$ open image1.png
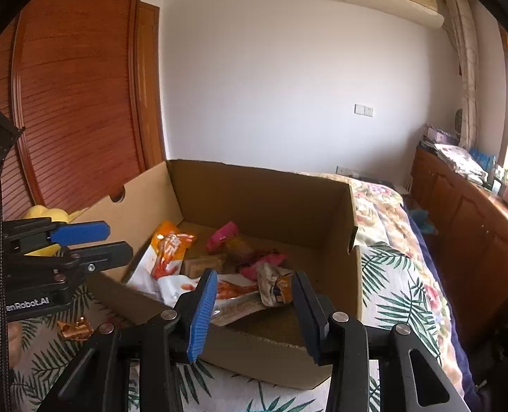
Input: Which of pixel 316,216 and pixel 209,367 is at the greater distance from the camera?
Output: pixel 316,216
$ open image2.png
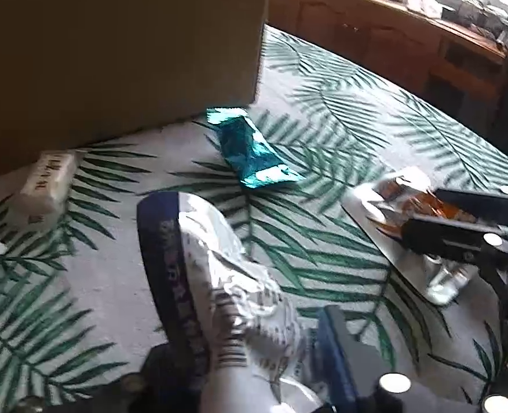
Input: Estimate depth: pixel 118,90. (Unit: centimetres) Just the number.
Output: 20.1
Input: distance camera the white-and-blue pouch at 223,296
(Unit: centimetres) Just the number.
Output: 7.7
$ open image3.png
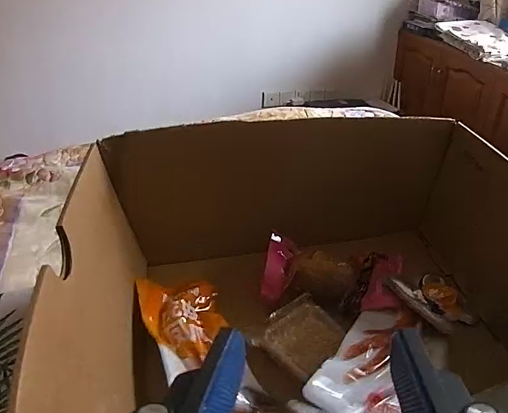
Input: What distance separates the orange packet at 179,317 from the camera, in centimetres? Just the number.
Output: 26.4
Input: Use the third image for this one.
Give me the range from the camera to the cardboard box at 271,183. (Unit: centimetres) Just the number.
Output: 31.7
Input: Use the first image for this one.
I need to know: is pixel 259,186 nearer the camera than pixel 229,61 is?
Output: Yes.
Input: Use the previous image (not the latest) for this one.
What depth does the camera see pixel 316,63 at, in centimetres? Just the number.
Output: 37.0
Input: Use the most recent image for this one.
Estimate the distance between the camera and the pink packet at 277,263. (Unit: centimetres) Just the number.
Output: 30.0
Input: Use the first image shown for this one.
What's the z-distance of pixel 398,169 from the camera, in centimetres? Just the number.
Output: 172.8
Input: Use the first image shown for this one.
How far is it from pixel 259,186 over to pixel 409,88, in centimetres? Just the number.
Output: 197.6
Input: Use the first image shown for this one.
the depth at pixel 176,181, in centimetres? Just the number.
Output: 36.9
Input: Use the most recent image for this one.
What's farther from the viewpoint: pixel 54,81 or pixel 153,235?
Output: pixel 54,81
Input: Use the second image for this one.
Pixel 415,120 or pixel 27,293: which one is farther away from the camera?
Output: pixel 415,120
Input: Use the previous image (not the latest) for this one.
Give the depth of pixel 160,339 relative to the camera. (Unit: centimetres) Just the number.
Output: 12.4
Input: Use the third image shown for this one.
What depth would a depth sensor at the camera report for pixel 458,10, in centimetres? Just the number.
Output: 163.1
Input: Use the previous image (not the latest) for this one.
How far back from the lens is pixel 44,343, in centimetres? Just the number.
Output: 11.5
